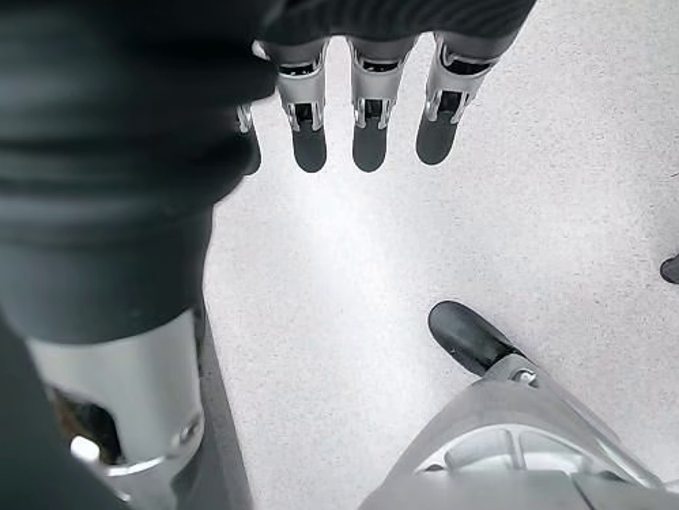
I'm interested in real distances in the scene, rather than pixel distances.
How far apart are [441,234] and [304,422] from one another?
1.046 feet

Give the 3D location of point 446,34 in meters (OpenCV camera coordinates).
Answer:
(0.027, -0.055, 0.112)

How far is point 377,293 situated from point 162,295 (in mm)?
543

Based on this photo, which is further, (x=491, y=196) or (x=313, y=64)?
(x=491, y=196)

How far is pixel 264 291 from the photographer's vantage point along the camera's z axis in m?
0.603

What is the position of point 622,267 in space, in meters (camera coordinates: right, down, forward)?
(0.367, 0.017, 0.587)

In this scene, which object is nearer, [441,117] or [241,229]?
[441,117]

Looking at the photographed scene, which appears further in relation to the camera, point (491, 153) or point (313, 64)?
point (491, 153)

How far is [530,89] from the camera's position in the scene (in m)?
0.645

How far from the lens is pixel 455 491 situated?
8.7 centimetres

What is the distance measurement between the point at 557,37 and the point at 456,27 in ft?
2.258

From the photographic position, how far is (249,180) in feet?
2.114

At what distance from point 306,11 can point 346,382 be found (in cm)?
54.2

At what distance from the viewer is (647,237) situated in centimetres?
59.2

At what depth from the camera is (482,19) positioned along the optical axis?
90mm

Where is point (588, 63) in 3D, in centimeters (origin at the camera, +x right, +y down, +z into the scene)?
(35.1, -27.1, 64.5)

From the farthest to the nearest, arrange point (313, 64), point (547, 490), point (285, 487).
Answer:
1. point (285, 487)
2. point (313, 64)
3. point (547, 490)

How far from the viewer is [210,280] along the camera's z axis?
2.002 ft

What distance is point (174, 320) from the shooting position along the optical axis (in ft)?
0.223

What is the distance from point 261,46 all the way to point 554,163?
58.7 cm

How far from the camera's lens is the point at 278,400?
22.35 inches

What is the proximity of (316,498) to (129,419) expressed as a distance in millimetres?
551

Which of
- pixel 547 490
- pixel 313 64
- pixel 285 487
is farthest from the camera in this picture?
pixel 285 487
